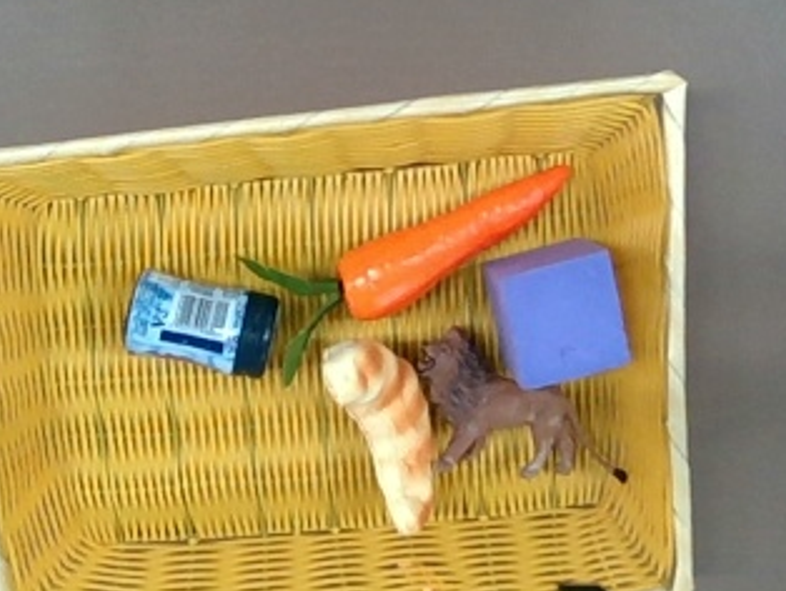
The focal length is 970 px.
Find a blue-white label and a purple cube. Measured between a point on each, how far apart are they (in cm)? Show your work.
Blue-white label: pixel (183, 321), depth ≈ 51.8 cm
Purple cube: pixel (556, 304), depth ≈ 49.6 cm
Difference in the image plane ≈ 19.5 cm
Depth difference = 51.8 - 49.6 = 2.2 cm
Straight-line distance = √(difference in the image plane² + depth difference²) = √(19.5² + 2.2²) = 19.6 cm
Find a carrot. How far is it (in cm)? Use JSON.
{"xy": [396, 266], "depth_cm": 52.1}
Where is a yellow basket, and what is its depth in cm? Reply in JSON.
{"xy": [173, 509], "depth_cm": 58.2}
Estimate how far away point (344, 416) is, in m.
0.568
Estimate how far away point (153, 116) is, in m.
0.546
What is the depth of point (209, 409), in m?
0.569
